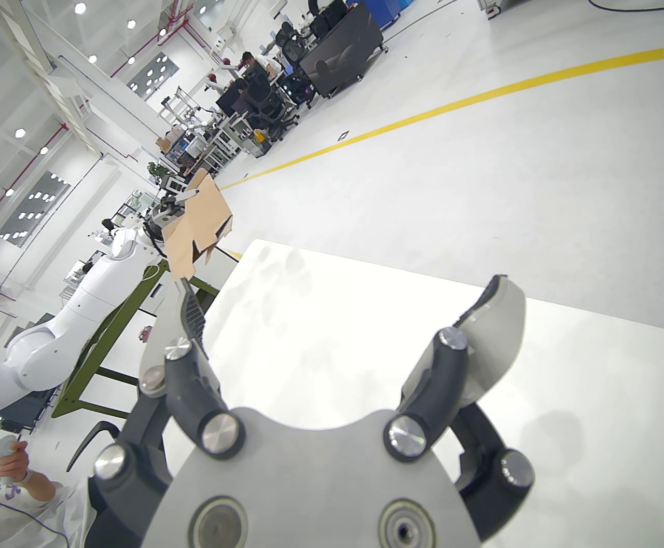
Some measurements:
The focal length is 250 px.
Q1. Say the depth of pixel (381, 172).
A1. 1.763 metres

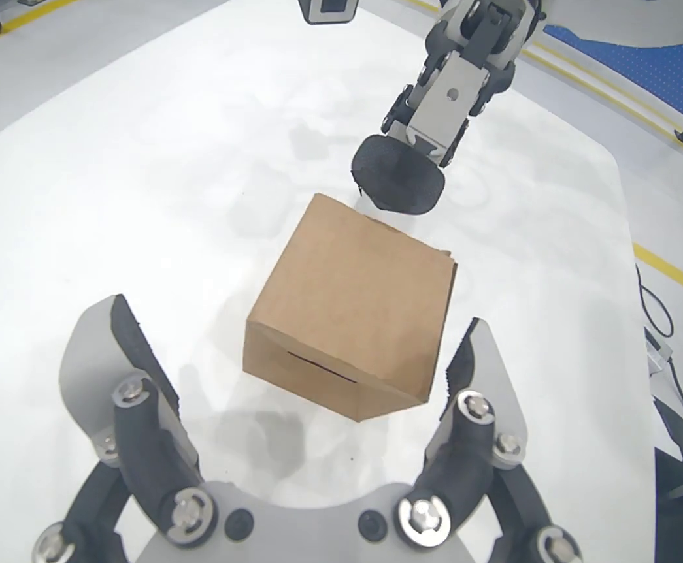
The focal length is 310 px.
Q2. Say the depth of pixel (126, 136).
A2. 0.248 metres

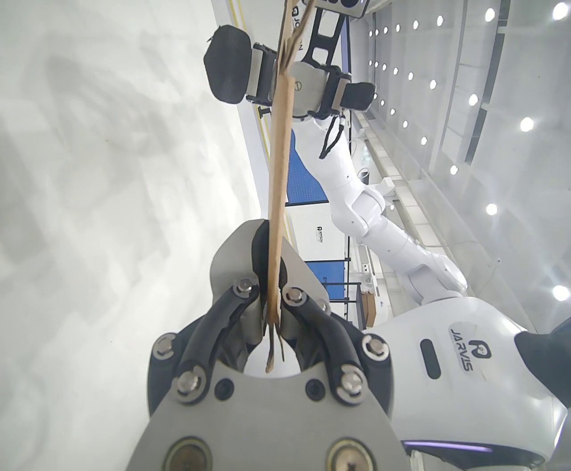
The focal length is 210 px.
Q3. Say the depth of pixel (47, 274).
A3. 0.161 metres

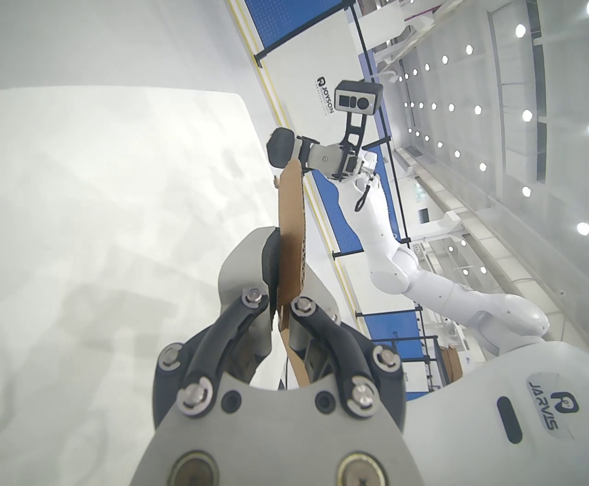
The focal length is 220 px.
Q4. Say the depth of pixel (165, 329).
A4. 0.270 metres

